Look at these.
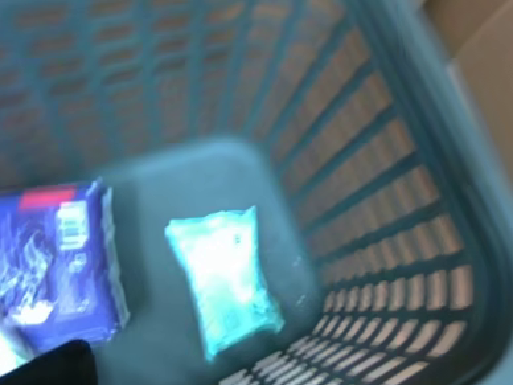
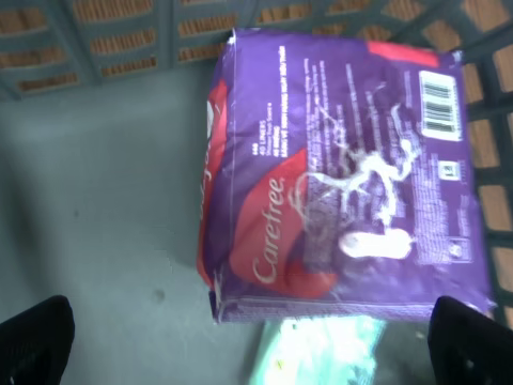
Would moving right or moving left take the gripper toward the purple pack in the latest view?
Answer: Right
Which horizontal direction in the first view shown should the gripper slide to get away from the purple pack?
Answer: Right
